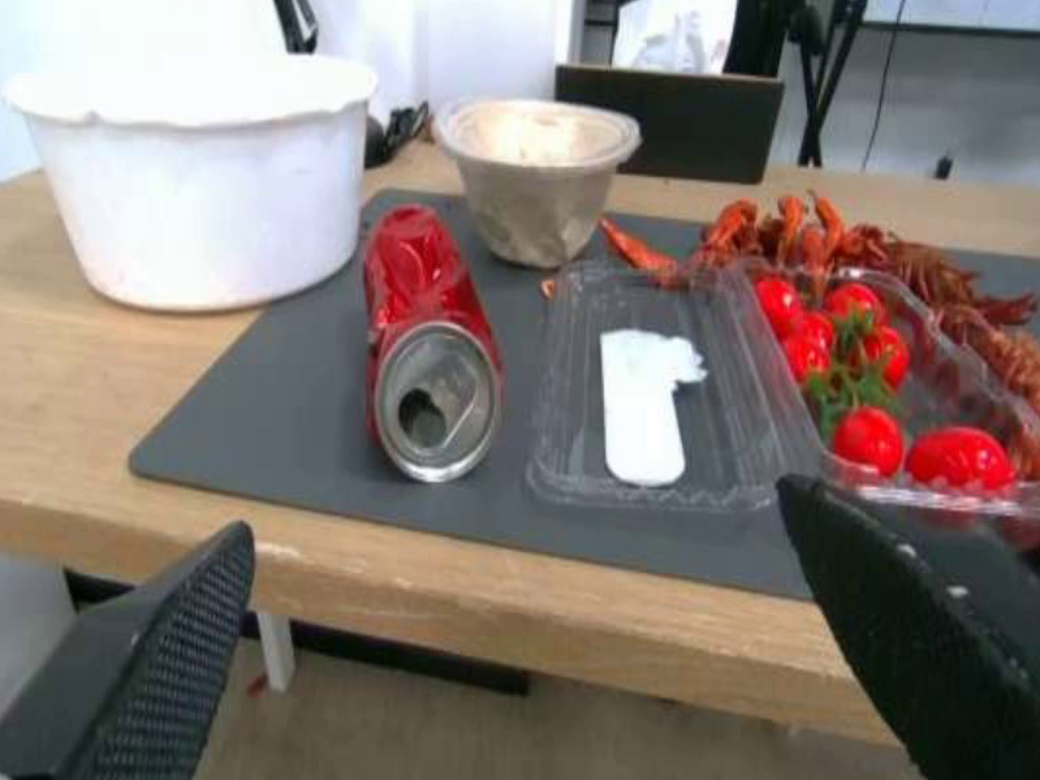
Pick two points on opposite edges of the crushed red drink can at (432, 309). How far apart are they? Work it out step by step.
Real size ~ 13.2 cm
Endpoints: (430, 208), (436, 481)
Size in pixels = sqrt((436 - 430)**2 + (481 - 208)**2) = 273 px
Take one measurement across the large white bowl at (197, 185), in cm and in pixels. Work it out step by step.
Real size ~ 18.5 cm
Endpoints: (55, 196), (361, 174)
Size in pixels = sqrt((361 - 55)**2 + (196 - 174)**2) = 307 px
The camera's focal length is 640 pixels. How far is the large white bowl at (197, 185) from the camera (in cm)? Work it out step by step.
Depth = focal length * real size / size in pixels = 640 * 18.5 / 307 = 38.6 cm
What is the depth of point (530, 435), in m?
0.295
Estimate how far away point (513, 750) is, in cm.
109.0
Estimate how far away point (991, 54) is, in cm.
214.2
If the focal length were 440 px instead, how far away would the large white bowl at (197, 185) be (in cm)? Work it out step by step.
Depth = focal length * real size / size in pixels = 440 * 18.5 / 307 = 26.5 cm
